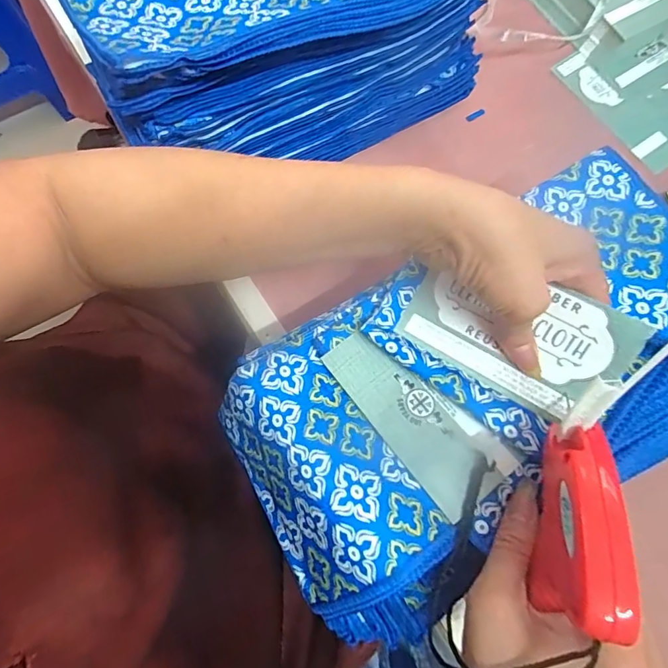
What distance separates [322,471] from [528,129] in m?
0.401

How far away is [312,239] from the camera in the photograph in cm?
25.0

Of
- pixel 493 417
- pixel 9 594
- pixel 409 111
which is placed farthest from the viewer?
pixel 409 111

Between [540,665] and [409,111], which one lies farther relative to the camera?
[409,111]

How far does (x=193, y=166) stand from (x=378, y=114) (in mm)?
239

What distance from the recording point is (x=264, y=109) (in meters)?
0.347

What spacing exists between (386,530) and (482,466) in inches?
2.66

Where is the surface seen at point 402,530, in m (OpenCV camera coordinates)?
(0.035, 0.105, 0.278)

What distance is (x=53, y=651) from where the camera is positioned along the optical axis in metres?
0.189

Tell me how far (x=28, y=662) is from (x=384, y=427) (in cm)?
20.2

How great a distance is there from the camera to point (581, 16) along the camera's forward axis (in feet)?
1.596

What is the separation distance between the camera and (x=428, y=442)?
0.985 ft

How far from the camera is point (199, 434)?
39.2 cm

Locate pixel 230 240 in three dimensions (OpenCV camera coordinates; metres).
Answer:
(-0.056, -0.051, 0.243)

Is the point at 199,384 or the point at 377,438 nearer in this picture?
the point at 377,438

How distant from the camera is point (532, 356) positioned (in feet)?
0.961

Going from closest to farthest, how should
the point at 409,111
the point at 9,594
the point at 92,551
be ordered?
the point at 9,594, the point at 92,551, the point at 409,111

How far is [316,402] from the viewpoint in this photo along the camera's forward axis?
11.80 inches

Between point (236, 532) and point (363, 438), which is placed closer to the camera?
point (363, 438)

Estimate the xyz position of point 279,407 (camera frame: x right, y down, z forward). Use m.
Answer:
(-0.035, 0.043, 0.293)

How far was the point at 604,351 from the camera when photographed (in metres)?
0.284

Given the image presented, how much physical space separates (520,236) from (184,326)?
0.365 meters

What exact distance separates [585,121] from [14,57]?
113.9 centimetres
